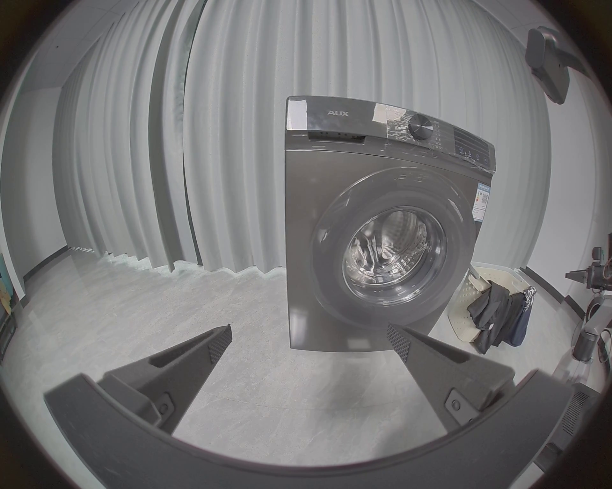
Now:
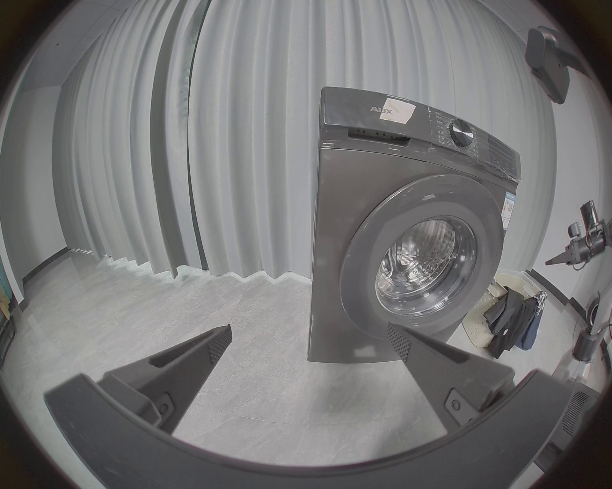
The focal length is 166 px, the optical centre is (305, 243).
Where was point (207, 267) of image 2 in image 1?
[201, 263]
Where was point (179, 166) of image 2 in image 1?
[176, 166]
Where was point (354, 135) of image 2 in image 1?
[316, 137]
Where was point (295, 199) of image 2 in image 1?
[283, 197]
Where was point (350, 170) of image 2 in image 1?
[311, 168]
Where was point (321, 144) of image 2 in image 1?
[286, 147]
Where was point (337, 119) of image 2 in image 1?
[297, 125]
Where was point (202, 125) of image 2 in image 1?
[196, 129]
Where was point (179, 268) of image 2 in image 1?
[176, 263]
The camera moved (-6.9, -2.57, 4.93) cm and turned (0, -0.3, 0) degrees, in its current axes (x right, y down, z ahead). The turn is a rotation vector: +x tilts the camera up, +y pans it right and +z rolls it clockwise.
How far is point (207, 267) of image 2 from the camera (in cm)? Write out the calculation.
Same point in image 1: (201, 263)
Lens distortion: too large to triangulate
Depth ≈ 107.1 cm
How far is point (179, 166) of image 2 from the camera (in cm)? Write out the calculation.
Same point in image 1: (176, 166)
Lens distortion: too large to triangulate
Depth ≈ 76.1 cm
